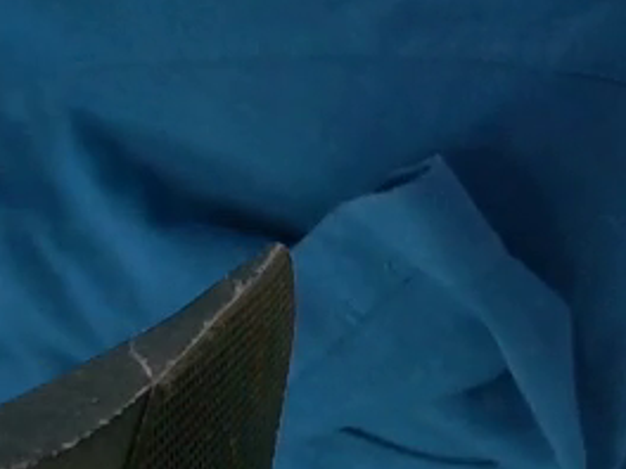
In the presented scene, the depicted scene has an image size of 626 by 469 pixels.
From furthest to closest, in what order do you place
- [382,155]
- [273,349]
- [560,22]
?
[382,155] → [560,22] → [273,349]

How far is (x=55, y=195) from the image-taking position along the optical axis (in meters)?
0.26

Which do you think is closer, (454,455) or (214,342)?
(214,342)

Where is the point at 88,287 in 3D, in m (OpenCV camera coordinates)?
(-0.056, 0.013, 0.250)

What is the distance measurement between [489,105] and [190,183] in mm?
79

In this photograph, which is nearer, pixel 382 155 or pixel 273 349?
pixel 273 349

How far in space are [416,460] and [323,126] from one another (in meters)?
0.09

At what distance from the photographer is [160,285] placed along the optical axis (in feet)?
0.80

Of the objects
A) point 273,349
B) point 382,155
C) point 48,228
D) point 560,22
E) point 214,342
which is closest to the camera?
point 214,342

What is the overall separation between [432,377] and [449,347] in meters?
0.01

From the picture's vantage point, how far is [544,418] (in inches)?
8.44

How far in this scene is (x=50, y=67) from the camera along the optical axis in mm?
245

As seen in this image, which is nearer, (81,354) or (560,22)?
(560,22)

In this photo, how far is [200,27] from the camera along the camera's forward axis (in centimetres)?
23.1

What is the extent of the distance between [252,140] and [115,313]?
57 millimetres

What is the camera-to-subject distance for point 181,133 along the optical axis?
0.24 m

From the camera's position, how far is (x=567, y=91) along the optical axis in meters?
0.21

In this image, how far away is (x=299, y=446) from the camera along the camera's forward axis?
0.26 m

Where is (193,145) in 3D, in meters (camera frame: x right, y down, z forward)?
(-0.030, -0.023, 0.242)

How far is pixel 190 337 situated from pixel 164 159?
13.9cm

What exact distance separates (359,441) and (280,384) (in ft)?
0.38

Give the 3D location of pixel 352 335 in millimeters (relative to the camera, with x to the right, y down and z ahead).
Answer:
(10, 25, 236)

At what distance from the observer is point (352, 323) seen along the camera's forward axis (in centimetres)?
23.4
